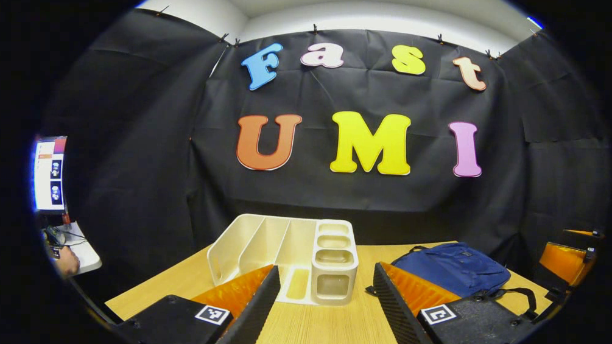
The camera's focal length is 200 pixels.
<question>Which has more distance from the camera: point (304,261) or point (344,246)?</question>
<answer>Probably point (304,261).</answer>
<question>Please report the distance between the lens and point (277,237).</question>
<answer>The depth is 559 millimetres.</answer>
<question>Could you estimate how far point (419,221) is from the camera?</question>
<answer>The depth is 714 millimetres.</answer>
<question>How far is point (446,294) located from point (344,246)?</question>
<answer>Straight line: 404 millimetres.</answer>
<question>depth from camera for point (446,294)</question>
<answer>That's 66 millimetres.</answer>
